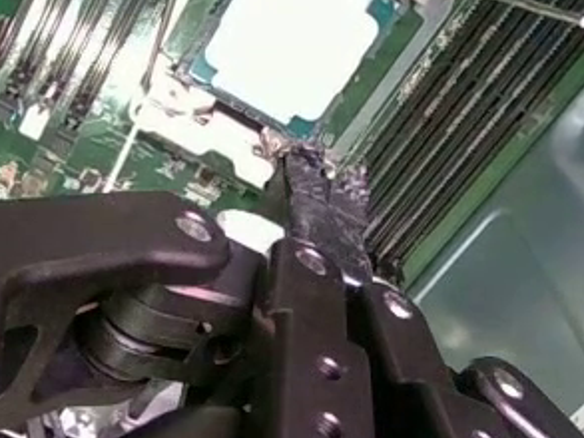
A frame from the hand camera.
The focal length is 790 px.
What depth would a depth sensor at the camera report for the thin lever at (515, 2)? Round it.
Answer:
10 in
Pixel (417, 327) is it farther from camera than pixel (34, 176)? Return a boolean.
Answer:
false
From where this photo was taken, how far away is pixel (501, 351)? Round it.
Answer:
9 in
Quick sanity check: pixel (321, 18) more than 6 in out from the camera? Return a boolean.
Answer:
true
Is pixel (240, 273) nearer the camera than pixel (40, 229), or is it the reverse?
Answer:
pixel (40, 229)
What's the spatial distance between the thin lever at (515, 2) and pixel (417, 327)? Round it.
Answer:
6 in
